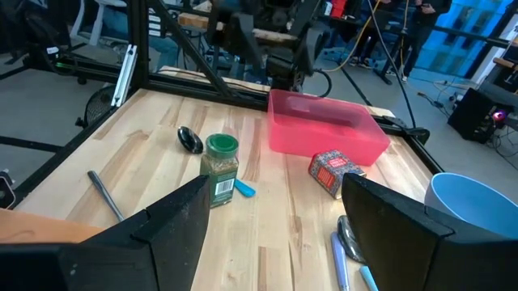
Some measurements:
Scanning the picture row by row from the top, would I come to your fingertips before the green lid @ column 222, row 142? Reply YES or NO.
NO
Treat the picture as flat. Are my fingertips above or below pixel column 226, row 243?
above
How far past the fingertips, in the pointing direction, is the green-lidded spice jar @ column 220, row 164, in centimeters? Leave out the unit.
22.0
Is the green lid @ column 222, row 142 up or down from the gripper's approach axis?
down
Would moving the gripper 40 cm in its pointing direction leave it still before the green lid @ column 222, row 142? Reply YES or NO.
NO
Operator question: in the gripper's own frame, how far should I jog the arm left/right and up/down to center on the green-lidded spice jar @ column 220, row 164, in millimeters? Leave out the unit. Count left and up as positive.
+60, -92
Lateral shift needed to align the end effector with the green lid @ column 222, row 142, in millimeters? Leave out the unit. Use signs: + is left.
+60
